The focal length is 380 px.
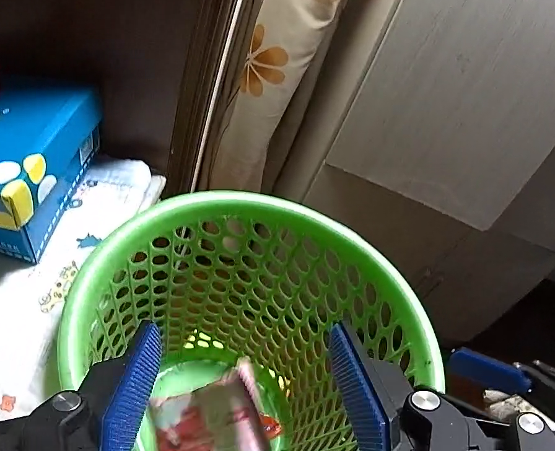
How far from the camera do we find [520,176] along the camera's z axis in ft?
1.930

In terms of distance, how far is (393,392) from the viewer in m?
0.086

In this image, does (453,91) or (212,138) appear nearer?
(453,91)

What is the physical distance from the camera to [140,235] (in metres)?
0.267

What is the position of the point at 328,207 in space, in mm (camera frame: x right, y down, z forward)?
(95, -34, 706)

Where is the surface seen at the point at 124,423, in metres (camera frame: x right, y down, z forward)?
(-0.036, 0.048, 0.078)

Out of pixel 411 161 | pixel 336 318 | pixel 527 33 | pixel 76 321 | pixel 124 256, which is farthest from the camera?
pixel 411 161

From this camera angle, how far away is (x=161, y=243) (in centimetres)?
30.3

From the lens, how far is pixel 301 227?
0.335m

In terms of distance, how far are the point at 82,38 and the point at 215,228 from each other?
0.709ft

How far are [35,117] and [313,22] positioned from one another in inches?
17.89

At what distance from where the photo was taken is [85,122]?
0.973 feet

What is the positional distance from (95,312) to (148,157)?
7.79 inches

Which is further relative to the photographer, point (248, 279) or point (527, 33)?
point (527, 33)

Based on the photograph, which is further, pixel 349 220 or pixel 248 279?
pixel 349 220

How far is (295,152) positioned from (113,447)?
0.830 m

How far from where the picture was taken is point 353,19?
0.602 meters

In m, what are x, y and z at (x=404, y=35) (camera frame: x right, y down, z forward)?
(0.182, -0.264, 0.468)

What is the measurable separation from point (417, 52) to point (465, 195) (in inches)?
11.11

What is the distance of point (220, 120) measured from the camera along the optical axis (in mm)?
735

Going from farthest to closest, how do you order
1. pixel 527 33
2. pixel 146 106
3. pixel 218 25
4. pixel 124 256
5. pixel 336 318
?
pixel 527 33 > pixel 336 318 > pixel 146 106 > pixel 218 25 > pixel 124 256

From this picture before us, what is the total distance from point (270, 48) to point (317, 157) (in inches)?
8.27

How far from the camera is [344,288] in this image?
351 mm
